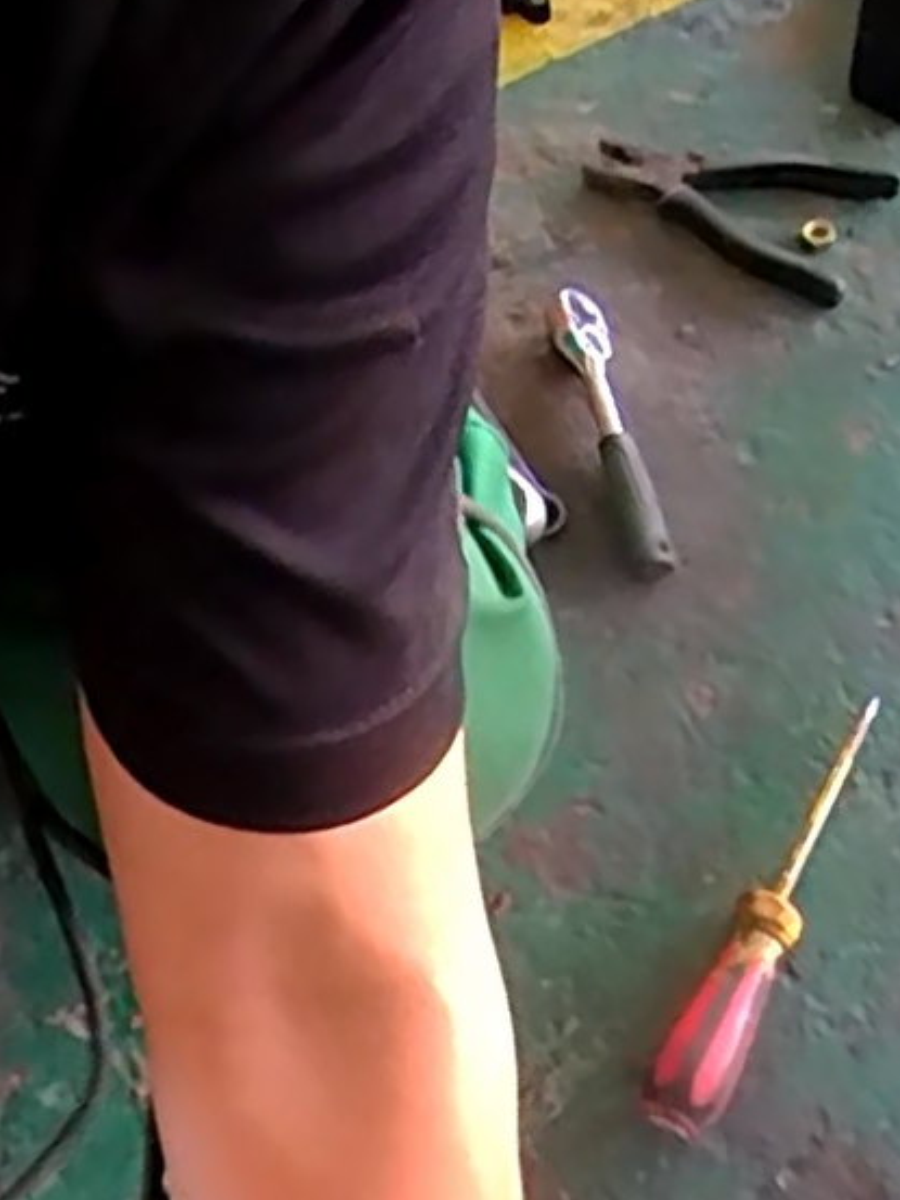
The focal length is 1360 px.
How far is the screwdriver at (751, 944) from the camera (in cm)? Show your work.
Edge pixels: (880, 701), (667, 1129)
Actual span across the line of sight ≈ 21.0 cm
Span in pixels = √((880 − 667)² + (1129 − 701)²) = 478 px
Depth = focal length × actual span / span in pixels = 1360 × 21.0 / 478 = 59.7 cm
